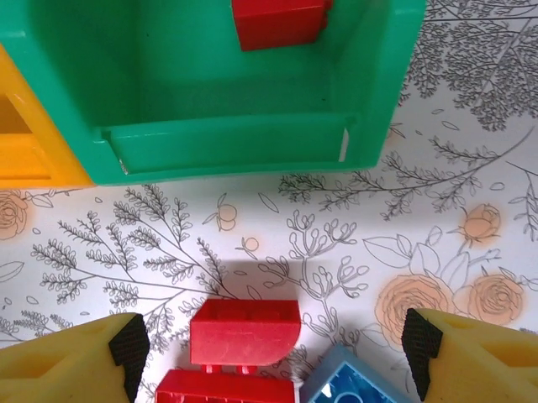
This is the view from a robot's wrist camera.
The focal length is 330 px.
Relative to the gripper, the red brick at pixel column 227, row 388 is on the left.
The fingertips would draw even with the red brick at pixel column 227, row 388 after a forward move of 32 mm.
Right now, the green bin at pixel column 252, row 126 is 73 mm from the gripper tips.
